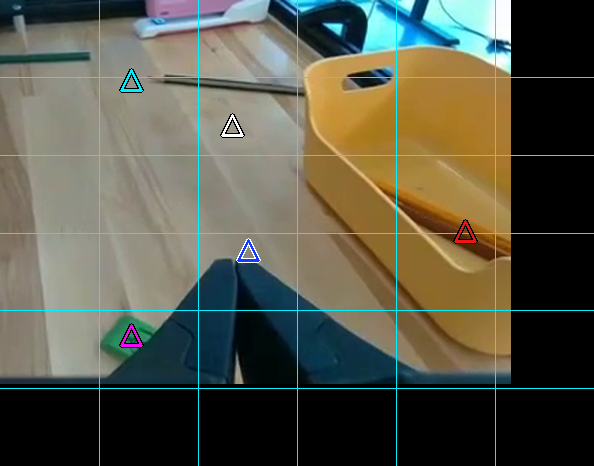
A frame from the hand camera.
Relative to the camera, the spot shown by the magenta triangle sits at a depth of 23.0 cm.
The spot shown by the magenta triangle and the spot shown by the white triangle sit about 22.1 cm from each other.
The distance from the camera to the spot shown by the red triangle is 31.5 cm.
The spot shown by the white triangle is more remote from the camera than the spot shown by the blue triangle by 11.0 cm.
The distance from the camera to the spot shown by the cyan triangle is 44.5 cm.
